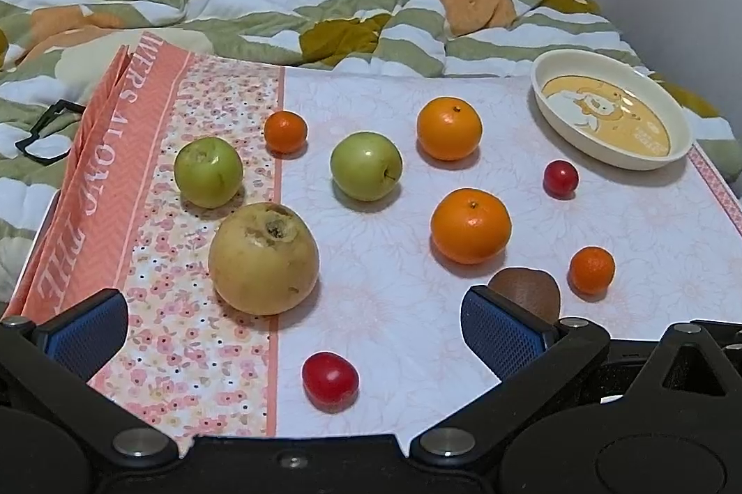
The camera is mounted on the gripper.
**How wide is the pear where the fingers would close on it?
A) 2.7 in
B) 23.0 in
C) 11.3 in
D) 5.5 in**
A

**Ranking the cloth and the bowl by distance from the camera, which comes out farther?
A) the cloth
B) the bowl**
B

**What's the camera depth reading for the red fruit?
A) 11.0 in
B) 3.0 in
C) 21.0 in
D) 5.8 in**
A

